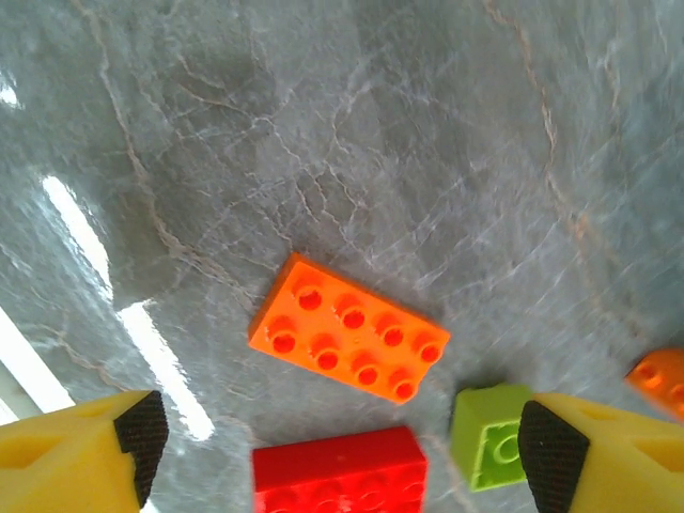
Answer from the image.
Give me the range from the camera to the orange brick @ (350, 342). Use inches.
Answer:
5.4 inches
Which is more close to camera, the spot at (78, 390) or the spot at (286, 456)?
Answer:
the spot at (78, 390)
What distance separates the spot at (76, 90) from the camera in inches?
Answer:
4.1 inches
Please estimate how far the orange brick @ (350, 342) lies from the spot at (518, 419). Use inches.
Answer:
2.7 inches
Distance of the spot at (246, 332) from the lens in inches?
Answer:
5.5 inches
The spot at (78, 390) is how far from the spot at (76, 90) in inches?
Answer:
3.5 inches
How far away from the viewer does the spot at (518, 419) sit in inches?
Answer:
5.9 inches
